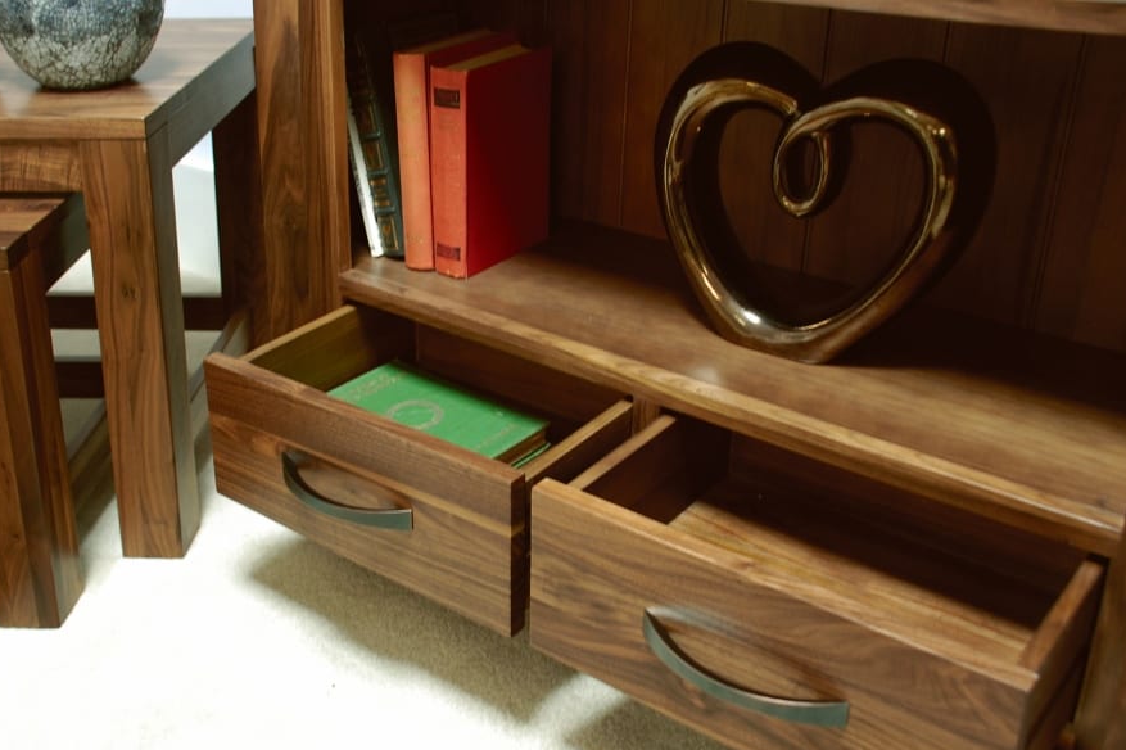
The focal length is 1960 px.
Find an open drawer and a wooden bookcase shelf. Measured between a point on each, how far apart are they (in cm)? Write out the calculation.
Open drawer: at (398, 464), depth ≈ 150.3 cm
Wooden bookcase shelf: at (817, 405), depth ≈ 147.3 cm
Offset in the image plane ≈ 31.9 cm
Depth offset = 150.3 - 147.3 = 3.0 cm
Total distance = √(offset in the image plane² + depth offset²) = √(31.9² + 3.0²) = 32.0 cm
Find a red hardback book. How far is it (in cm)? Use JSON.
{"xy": [419, 130], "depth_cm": 165.7}
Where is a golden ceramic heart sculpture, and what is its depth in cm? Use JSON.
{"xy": [815, 127], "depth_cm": 145.5}
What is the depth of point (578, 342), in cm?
157.1
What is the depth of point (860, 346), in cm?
155.8
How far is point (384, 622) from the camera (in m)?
1.711
